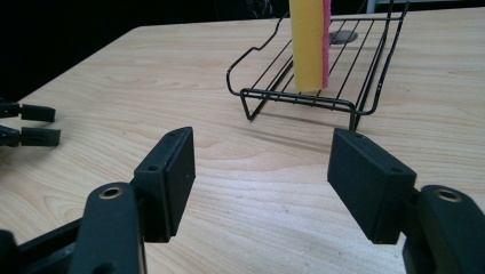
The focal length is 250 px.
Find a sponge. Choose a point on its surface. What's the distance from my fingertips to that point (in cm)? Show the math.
Where the fingertips would meet: at (261, 151), depth ≈ 11.2 cm
Sponge: at (313, 70), depth ≈ 22.0 cm
Ahead = object depth - fingertip depth = 22.0 - 11.2 = 10.8 cm
Right of the fingertips ≈ 5.5 cm
Down from the fingertips ≈ -6.6 cm
Straight-line distance = √(ahead² + right² + down²) = √(10.8² + 5.5² + (-6.6)²) = 13.8 cm
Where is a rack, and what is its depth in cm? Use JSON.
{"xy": [360, 53], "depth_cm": 32.9}
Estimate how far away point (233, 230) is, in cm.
19.2
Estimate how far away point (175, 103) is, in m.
0.347
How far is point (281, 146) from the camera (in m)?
0.242
